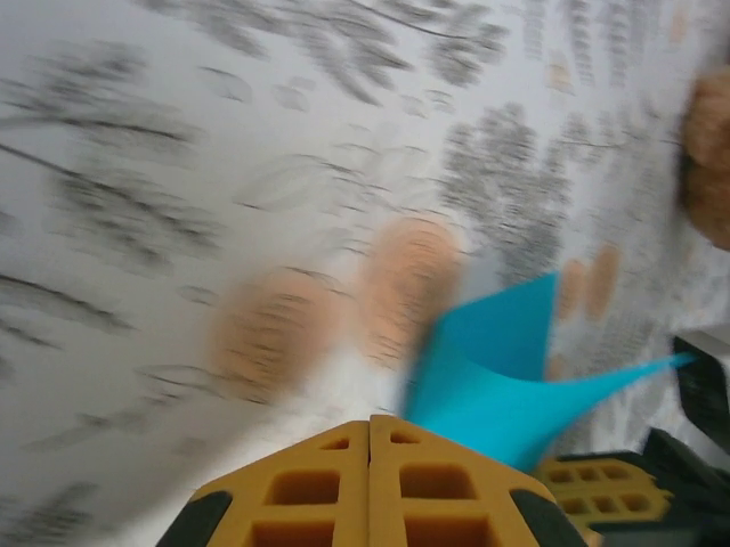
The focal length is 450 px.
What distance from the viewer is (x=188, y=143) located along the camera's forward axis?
7.4 cm

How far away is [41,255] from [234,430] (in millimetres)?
49

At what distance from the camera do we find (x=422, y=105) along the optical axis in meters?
0.109

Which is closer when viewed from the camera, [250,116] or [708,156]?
[250,116]

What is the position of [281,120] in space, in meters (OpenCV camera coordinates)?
(-0.015, -0.029, 0.084)

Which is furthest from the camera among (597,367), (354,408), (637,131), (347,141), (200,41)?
(597,367)

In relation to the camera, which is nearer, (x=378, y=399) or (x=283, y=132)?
(x=283, y=132)

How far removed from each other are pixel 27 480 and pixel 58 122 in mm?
54

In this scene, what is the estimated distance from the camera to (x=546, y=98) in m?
0.148

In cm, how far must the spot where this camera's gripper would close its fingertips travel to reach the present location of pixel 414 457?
2.2

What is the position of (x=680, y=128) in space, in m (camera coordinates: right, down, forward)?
(0.186, -0.084, 0.258)

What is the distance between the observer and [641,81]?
0.666ft

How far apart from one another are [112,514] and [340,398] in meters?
0.053

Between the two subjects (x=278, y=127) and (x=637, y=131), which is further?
(x=637, y=131)

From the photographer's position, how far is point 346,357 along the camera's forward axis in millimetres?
110

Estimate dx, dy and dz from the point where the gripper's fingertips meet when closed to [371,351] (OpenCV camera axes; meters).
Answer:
(0.001, -0.015, 0.023)

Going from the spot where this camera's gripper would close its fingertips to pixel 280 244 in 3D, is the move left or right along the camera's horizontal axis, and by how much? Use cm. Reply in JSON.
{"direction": "left", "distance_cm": 1.8}

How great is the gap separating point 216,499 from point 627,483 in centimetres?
19.3

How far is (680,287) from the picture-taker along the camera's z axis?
1.153 ft

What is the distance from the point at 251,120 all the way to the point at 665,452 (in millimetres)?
239

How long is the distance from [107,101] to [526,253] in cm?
13.8

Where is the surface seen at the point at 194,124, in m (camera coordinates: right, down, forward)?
(-0.027, -0.025, 0.074)

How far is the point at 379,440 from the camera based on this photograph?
0.079 meters

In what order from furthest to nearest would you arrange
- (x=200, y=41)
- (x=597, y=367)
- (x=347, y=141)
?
(x=597, y=367), (x=347, y=141), (x=200, y=41)

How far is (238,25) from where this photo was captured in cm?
7.5

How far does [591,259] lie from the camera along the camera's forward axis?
20.8 centimetres

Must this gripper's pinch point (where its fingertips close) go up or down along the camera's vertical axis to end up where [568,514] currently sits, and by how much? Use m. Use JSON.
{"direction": "down", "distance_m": 0.061}
